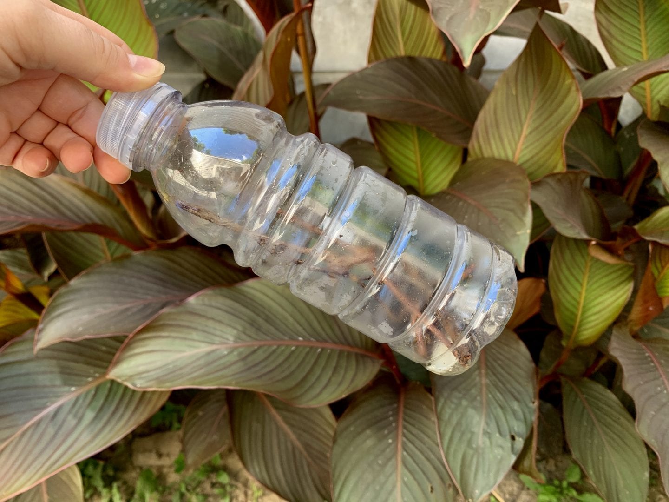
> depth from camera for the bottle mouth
Looks like 28 cm.
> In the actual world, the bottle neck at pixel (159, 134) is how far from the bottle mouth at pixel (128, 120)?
Estimated: 2 cm.
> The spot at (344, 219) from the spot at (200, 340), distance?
My estimate is 10 cm.
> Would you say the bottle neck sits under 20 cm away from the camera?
nope
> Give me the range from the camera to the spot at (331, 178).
Around 35 cm.
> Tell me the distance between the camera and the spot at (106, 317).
Roughly 36 cm from the viewpoint.
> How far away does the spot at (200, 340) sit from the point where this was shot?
Depth: 34 cm.
